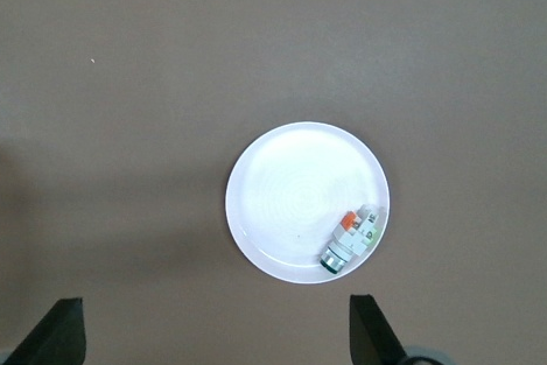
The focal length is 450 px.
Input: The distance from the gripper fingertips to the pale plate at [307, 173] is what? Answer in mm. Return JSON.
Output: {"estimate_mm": 367}
